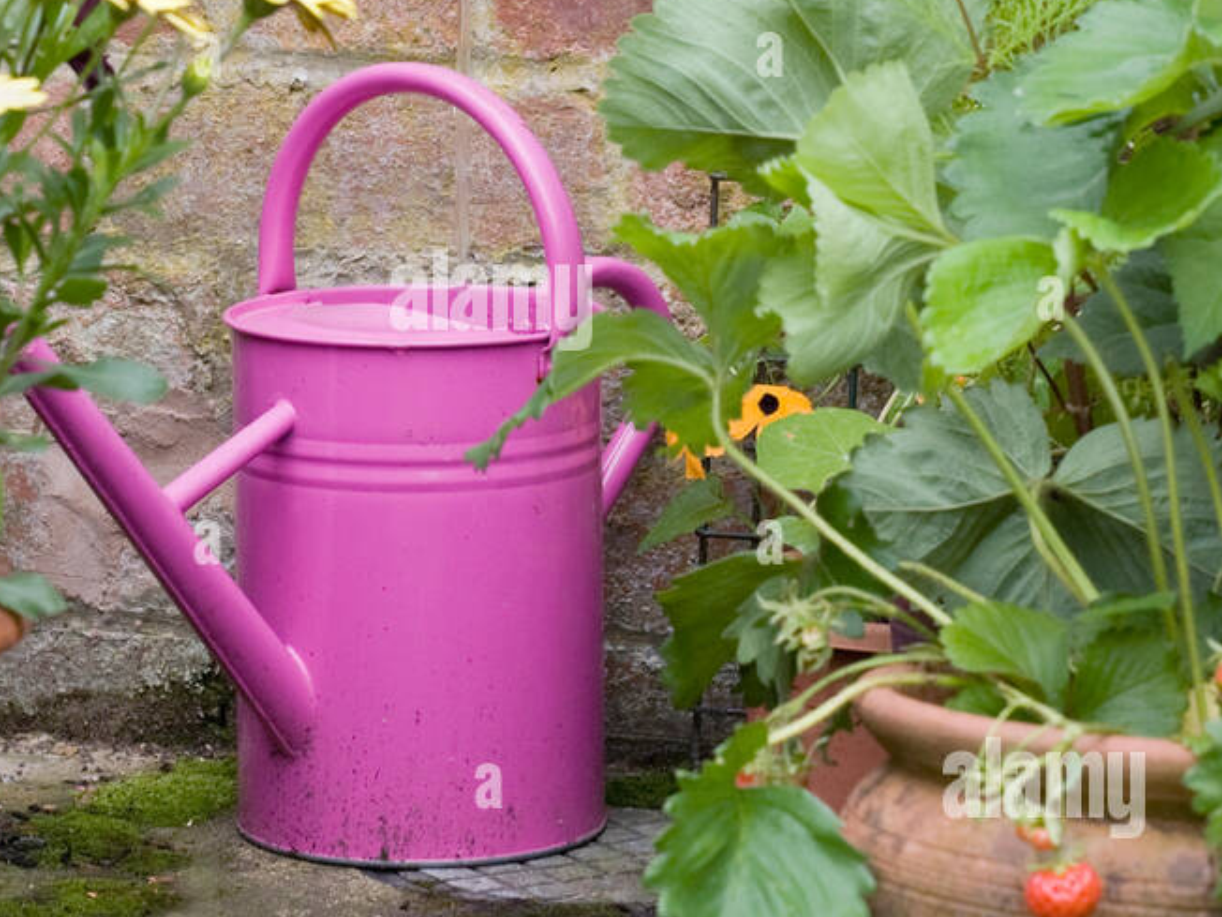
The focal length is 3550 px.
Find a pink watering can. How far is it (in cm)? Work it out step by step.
Pixel: (394, 535)
Edge pixels: (372, 66), (417, 863)
Span in the image = √((417 - 372)² + (863 - 66)²) = 798 px
Physical span ≈ 29.4 cm
Distance = focal length × physical span / span in the image = 3550 × 29.4 / 798 = 130.8 cm
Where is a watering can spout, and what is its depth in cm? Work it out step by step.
Pixel: (184, 544)
Edge pixels: (44, 344), (312, 739)
Span in the image = √((312 - 44)² + (739 - 344)²) = 477 px
Physical span ≈ 16.9 cm
Distance = focal length × physical span / span in the image = 3550 × 16.9 / 477 = 125.8 cm
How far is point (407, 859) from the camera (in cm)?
131.3
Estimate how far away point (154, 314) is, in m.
1.459
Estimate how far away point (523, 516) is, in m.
1.309
